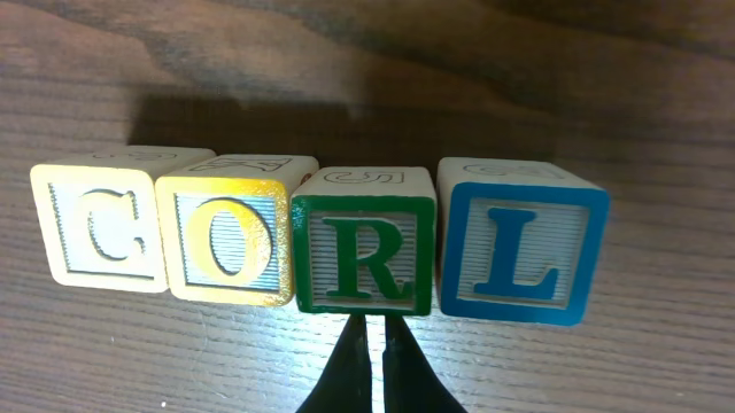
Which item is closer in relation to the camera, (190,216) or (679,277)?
(190,216)

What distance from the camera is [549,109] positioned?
0.095 metres

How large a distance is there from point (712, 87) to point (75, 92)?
0.170 m

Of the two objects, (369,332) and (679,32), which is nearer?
(679,32)

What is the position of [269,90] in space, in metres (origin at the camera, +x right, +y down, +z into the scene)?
(-0.026, -0.031, 0.101)

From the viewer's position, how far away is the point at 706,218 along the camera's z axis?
0.322 ft

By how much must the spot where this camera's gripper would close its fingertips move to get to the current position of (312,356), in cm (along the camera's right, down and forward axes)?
(-1.7, 1.6, 2.9)

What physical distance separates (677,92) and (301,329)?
0.123 m

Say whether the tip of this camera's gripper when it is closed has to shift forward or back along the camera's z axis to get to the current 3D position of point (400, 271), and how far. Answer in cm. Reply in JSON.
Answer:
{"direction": "back", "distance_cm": 1.7}

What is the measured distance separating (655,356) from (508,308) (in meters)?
0.069

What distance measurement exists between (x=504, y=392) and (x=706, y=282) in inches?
2.59

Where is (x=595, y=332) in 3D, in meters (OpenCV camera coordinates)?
(0.069, 0.038, 0.110)

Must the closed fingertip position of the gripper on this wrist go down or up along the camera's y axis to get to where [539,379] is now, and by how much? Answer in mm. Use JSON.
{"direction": "down", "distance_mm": 20}

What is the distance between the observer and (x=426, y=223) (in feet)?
0.245

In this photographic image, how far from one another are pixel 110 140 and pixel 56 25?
3.3 centimetres

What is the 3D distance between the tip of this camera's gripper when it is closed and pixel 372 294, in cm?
2.1

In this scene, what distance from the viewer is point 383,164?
103mm

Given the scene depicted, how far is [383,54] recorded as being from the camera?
0.096 meters

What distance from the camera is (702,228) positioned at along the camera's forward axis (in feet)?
0.324

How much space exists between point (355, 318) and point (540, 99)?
0.071 metres

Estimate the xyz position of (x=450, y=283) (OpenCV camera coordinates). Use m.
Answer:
(0.018, 0.017, 0.078)

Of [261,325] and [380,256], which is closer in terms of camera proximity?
[380,256]

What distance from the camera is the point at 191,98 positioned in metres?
0.104

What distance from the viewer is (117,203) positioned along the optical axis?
82 mm

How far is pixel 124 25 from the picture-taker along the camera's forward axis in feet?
0.330
